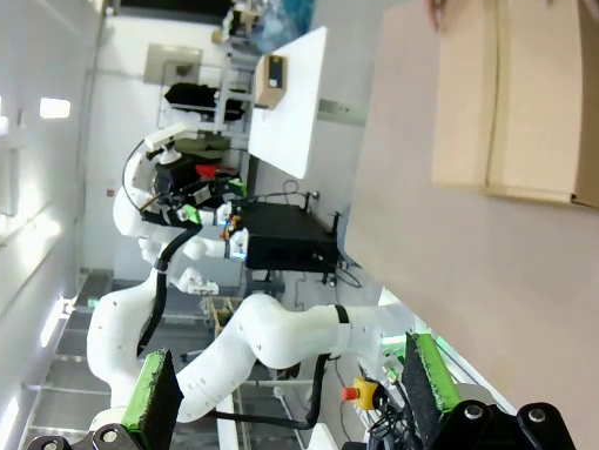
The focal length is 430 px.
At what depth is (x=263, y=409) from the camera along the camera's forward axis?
144.09 inches

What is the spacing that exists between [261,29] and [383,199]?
395.7cm

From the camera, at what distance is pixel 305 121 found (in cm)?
159.2

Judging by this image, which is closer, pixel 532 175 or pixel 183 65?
pixel 532 175

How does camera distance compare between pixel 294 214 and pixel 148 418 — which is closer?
pixel 148 418

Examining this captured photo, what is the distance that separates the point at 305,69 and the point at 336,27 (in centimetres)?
205.9

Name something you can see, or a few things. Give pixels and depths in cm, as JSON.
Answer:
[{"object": "box", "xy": [530, 80], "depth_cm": 38.7}]

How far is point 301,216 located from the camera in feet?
10.832

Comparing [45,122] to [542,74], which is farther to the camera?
[45,122]

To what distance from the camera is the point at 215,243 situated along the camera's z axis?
2712mm

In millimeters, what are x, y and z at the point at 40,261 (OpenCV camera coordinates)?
(-2461, 318, 3562)

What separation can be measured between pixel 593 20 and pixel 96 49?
6068 mm

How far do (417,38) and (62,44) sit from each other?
4.275m

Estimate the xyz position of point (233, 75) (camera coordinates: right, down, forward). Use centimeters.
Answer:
(-83.5, -194.1, 529.4)

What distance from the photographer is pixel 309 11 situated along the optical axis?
156.94 inches

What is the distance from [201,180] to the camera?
2.363ft

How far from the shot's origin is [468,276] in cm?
62.5

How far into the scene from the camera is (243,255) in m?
2.684
